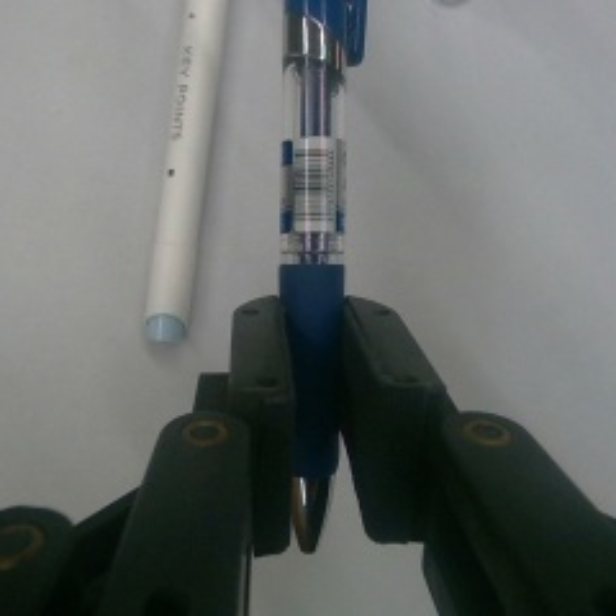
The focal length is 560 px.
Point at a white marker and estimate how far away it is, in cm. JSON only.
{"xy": [168, 314], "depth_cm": 16.0}
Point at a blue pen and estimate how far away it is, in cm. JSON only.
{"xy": [319, 101], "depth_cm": 8.2}
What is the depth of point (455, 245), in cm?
17.2
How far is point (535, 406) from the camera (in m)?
0.170
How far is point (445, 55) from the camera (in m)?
0.176
